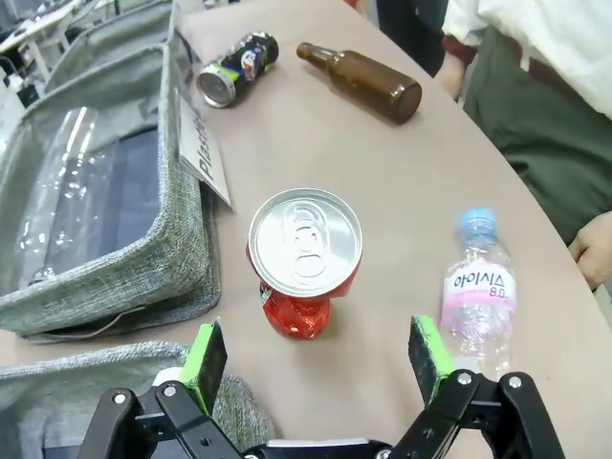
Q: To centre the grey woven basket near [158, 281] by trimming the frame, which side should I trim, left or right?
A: right
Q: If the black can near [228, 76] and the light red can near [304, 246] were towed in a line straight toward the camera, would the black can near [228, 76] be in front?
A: no
